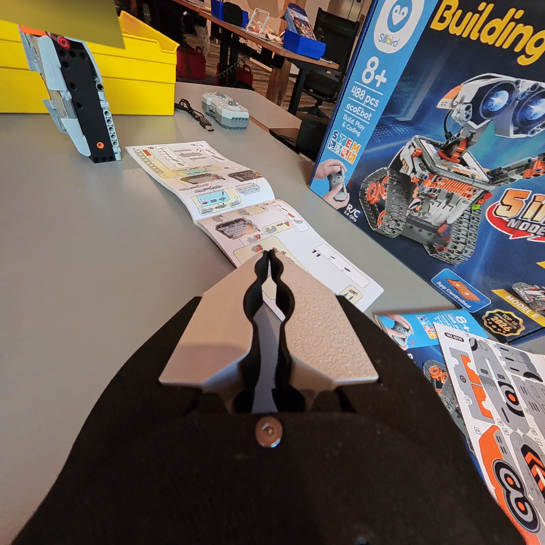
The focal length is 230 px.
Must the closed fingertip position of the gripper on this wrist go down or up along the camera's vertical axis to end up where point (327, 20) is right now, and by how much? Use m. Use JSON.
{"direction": "up", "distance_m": 2.424}

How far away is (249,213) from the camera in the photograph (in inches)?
10.77

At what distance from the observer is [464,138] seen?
0.681ft

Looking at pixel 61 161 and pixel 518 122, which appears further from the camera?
pixel 61 161

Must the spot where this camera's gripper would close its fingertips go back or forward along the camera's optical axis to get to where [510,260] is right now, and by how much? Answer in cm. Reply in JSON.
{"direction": "forward", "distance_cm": 6.0}

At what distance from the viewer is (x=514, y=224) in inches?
7.98

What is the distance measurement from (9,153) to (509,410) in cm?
54.8

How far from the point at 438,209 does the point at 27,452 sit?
0.360m

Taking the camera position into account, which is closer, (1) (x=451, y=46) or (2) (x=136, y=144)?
(1) (x=451, y=46)

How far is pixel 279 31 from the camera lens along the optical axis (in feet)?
6.796

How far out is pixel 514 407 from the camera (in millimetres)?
194

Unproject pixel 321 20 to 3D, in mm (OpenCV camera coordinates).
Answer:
(474, -2455, 2228)

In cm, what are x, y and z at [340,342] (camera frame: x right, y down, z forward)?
(2.2, 2.3, 7.5)

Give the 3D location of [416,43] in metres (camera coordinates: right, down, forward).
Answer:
(0.132, -0.210, 0.210)

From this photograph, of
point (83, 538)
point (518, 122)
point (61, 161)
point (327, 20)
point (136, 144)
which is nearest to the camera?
point (83, 538)

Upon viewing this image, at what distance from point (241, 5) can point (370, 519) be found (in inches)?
251.23

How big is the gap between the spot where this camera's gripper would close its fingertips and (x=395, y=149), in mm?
211

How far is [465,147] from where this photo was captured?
0.209 meters

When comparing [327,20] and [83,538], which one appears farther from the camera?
[327,20]

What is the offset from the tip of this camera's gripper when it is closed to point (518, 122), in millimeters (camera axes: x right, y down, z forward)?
(196, -105, 27)

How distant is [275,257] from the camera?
124 millimetres

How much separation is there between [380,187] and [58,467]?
355 mm

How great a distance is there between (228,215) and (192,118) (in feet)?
1.019

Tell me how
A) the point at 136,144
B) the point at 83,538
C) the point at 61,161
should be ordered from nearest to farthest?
the point at 83,538 < the point at 61,161 < the point at 136,144

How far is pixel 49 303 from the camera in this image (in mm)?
161

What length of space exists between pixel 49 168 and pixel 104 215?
101mm

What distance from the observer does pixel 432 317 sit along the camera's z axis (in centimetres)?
23.7
